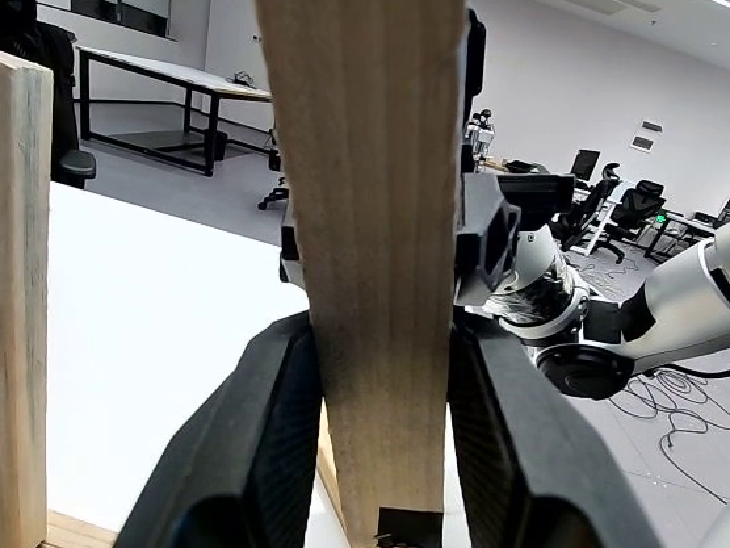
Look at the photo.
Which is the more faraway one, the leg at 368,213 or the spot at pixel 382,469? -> the spot at pixel 382,469
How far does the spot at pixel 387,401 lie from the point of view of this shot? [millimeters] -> 91 millimeters
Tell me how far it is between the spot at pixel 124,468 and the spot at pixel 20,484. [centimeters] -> 10.0 centimeters
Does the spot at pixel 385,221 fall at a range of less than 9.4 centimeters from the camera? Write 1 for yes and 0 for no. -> 1
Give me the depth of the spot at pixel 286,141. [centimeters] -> 6.4 centimeters
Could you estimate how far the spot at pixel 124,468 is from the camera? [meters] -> 0.260 meters
